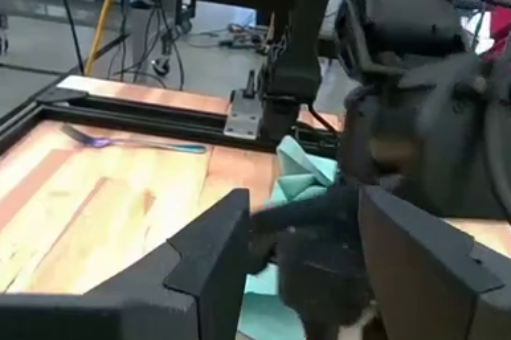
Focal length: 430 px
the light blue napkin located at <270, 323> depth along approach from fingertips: 21.1 cm
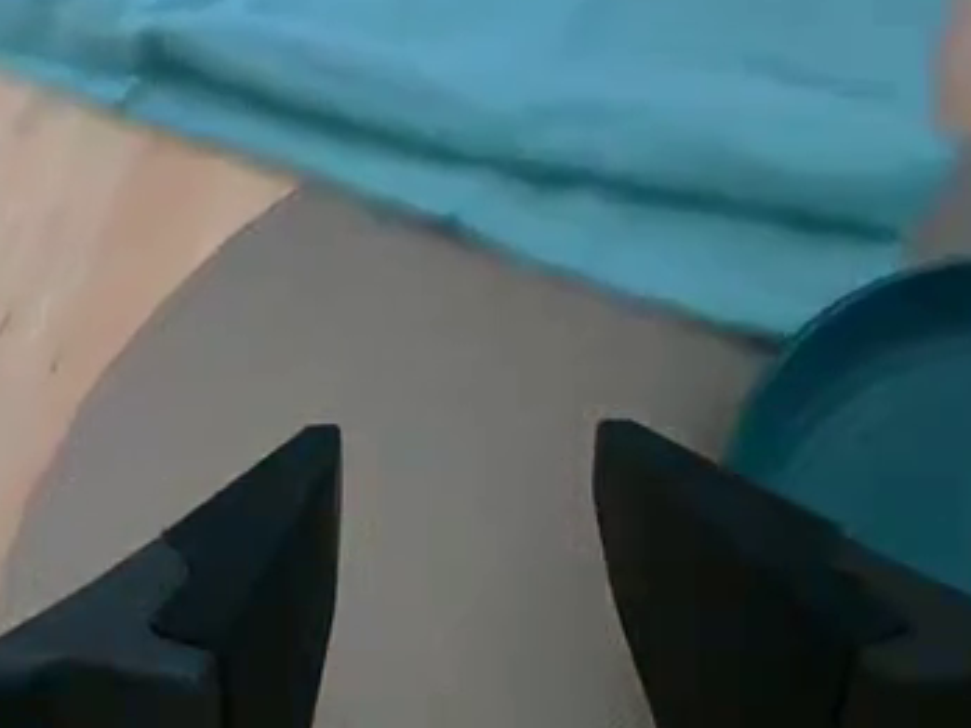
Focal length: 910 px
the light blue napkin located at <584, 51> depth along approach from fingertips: 22.4 cm
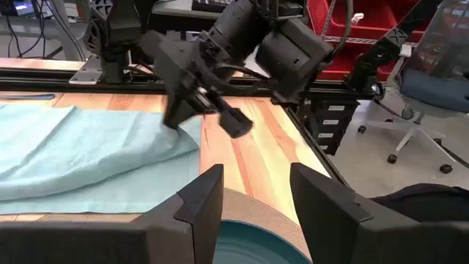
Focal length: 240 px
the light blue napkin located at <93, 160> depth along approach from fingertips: 19.0 cm
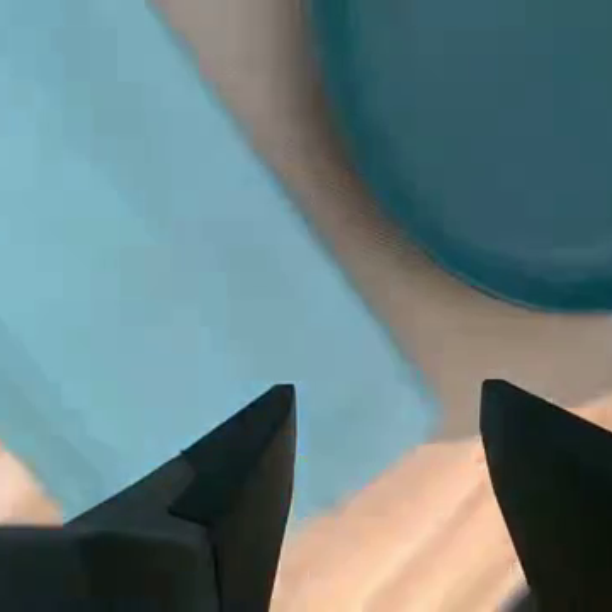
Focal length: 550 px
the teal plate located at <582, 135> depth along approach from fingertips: 11.5 cm
